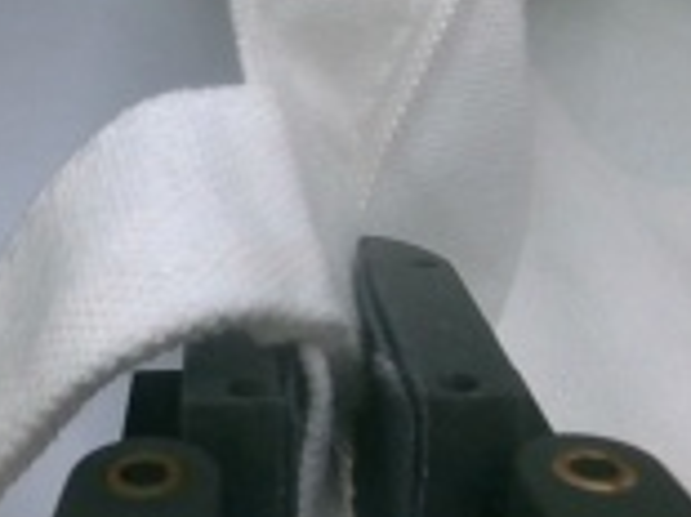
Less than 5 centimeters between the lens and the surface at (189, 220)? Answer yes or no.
No
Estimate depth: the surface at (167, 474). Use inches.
2.8 inches from the camera.
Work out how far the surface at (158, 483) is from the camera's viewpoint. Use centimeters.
About 7.2 centimeters from the camera.
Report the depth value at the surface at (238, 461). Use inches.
I'd estimate 3.0 inches.
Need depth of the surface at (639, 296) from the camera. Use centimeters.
Somewhere near 19.8 centimeters.
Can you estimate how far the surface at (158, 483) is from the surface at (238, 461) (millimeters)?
~8 millimeters
